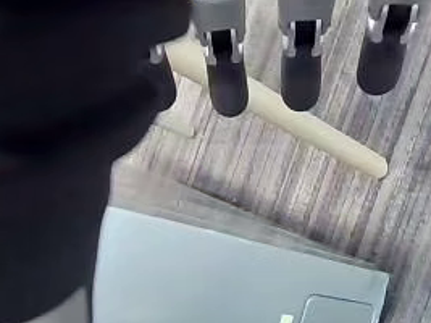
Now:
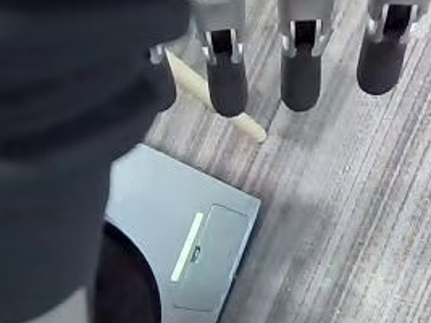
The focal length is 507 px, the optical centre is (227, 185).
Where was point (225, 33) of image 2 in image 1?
on the gripper
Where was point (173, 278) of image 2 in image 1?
out of view
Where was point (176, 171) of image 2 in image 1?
[233, 257]
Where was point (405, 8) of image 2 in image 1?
on the gripper
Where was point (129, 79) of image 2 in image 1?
on the gripper
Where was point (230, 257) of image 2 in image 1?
out of view
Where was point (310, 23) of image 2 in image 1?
on the gripper
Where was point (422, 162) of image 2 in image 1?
out of view
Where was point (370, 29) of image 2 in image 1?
on the gripper
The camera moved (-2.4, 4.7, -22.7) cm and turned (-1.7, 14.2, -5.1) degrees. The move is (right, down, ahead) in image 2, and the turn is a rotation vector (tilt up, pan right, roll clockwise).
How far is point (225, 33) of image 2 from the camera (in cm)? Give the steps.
Same point in image 1: it moves with the camera, so can't triangulate
Depth by eye ~ 15.3 cm
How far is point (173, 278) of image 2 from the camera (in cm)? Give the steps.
Same point in image 1: out of view, so can't triangulate
Depth by eye ~ 57.1 cm
